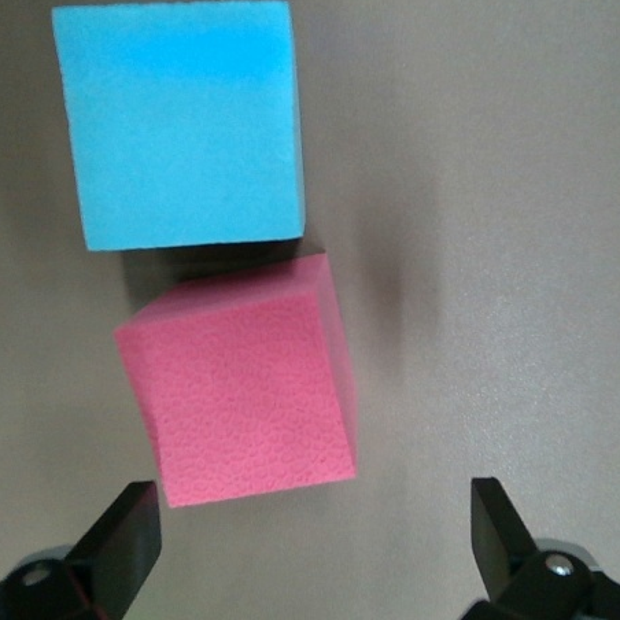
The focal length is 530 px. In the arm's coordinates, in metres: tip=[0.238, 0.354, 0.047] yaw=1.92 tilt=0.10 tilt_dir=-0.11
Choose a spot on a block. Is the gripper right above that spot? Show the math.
Block: at (181, 106)
Where the gripper would land: (329, 410)
Error right in the picture ≈ -0.030 m
Error up in the picture ≈ 0.112 m
Picture right, in the arm's axes = (cos(yaw), sin(yaw)) = (cos(1.92), sin(1.92)) = (-0.342, 0.940)
Picture up, in the arm's axes = (-sin(yaw), cos(yaw)) = (-0.940, -0.342)
Move = error right · picture right + error up · picture up = -0.030 · (-0.342, 0.940) + 0.112 · (-0.940, -0.342) = (-0.095, -0.067) m
Target = tip + move = (0.238, 0.354) + (-0.095, -0.067) = (0.143, 0.287) m
Distance to move = √((-0.095)² + (-0.067)²) = 0.116 m
Lined up (within 0.02 m)? 0.116 ≥ 0.02, so no
